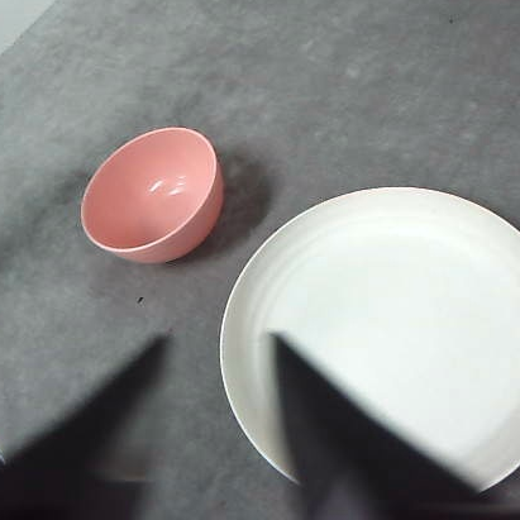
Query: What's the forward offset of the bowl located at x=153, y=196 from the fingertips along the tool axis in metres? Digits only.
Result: 0.374
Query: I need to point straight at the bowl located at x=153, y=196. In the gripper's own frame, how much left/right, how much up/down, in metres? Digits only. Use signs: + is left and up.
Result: (+0.056, -0.096)
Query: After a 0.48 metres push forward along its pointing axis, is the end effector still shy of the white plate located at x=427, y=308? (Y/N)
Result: N
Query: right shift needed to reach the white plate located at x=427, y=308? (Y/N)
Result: Y
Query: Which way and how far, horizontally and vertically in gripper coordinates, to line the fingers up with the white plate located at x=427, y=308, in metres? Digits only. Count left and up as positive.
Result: (-0.131, -0.112)
